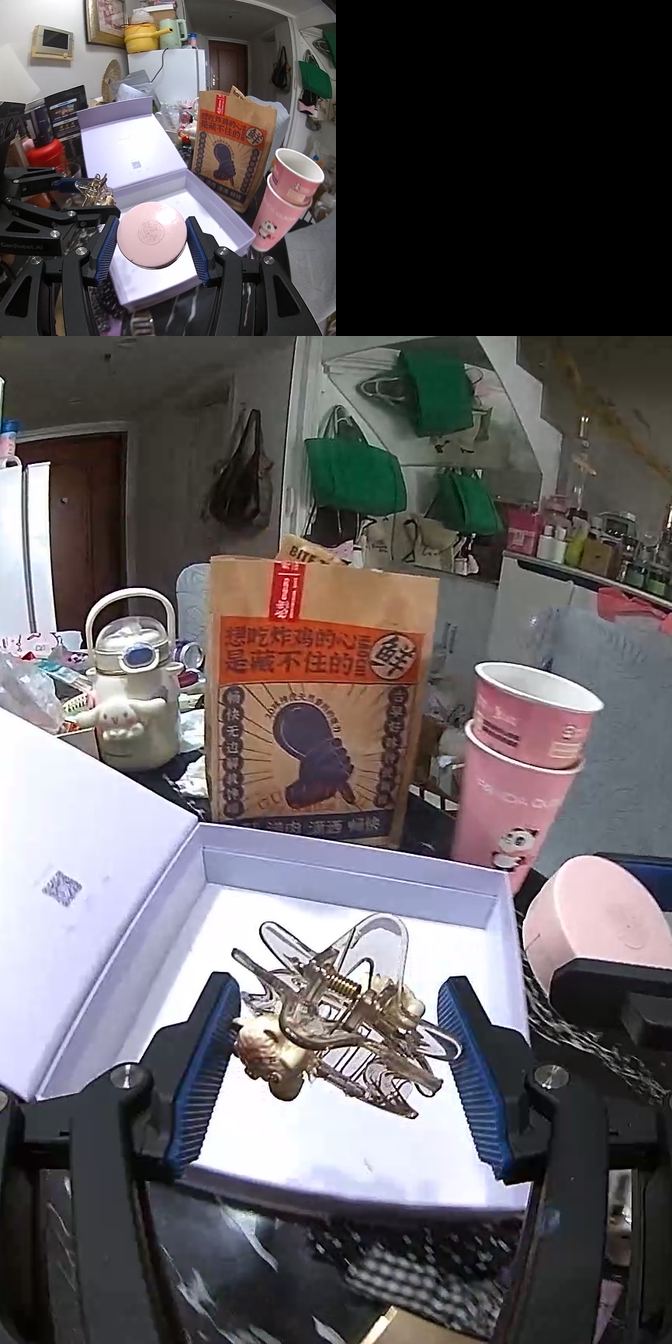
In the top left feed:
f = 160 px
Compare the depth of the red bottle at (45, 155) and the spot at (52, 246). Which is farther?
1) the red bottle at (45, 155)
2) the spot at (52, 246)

1

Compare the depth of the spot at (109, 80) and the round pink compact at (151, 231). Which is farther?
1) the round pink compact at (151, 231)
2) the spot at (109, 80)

2

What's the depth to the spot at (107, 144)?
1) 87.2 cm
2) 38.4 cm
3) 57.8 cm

2

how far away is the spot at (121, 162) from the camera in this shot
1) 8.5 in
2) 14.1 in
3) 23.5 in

2

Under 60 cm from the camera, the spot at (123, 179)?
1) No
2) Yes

2

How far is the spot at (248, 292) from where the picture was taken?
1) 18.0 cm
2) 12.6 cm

1

